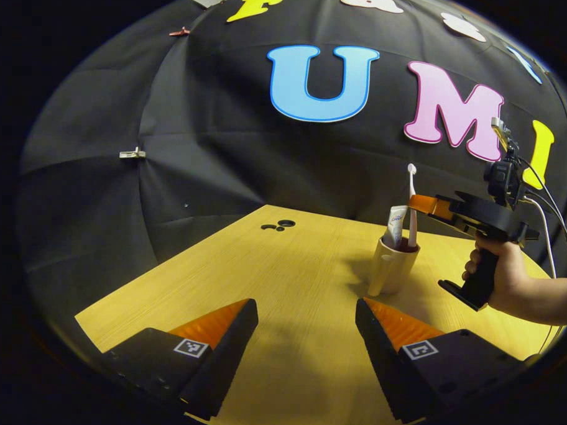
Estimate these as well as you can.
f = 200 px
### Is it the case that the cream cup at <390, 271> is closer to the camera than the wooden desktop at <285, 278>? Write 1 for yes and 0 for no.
1

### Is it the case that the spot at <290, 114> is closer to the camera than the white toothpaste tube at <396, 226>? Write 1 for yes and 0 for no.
0

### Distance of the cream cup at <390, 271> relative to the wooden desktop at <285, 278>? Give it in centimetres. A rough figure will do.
roughly 18 cm

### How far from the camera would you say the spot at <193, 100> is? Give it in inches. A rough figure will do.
roughly 22 in

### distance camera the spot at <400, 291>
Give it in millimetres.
roughly 285 mm

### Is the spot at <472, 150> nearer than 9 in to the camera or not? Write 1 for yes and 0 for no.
0

